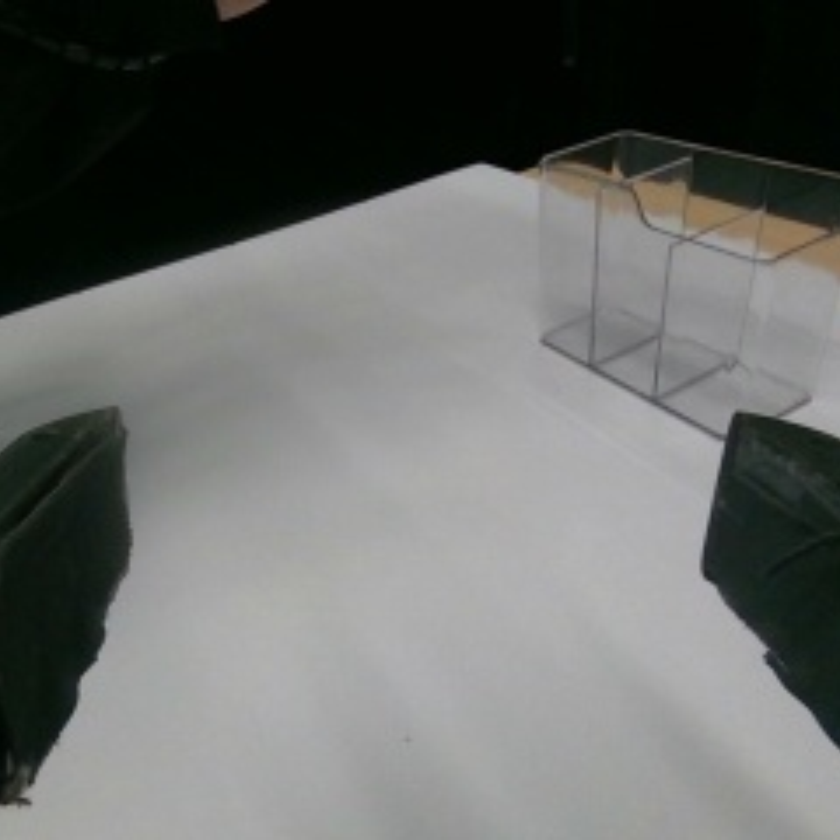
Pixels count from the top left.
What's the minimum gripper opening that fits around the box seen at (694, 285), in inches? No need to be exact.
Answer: 5
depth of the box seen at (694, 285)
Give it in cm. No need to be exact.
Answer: 31
